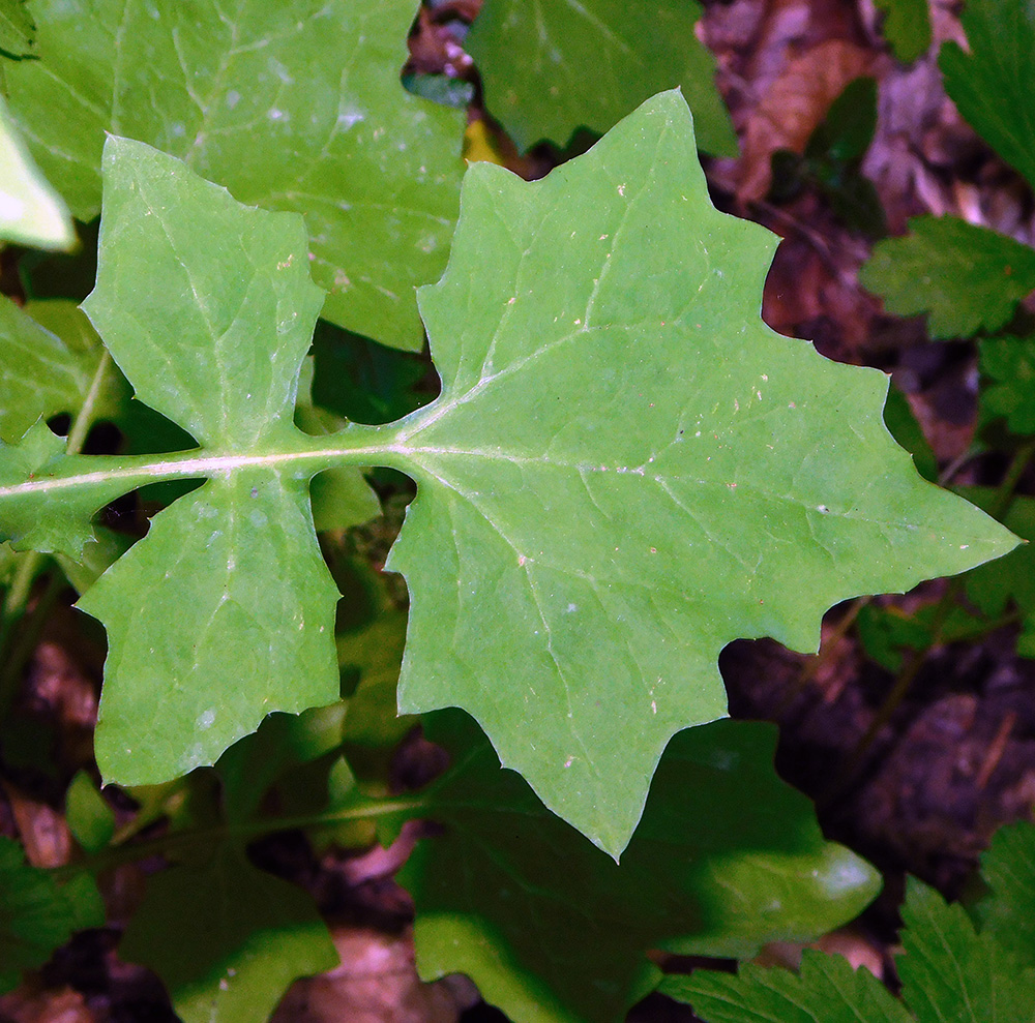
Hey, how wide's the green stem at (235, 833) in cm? 0.2
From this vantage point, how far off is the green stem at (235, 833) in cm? 15.8
